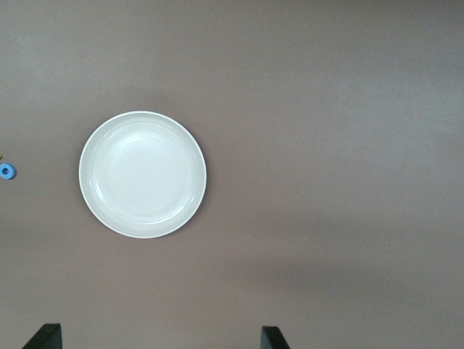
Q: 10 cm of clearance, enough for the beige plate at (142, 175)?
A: no
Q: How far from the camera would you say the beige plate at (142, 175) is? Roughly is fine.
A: ~0.55 m
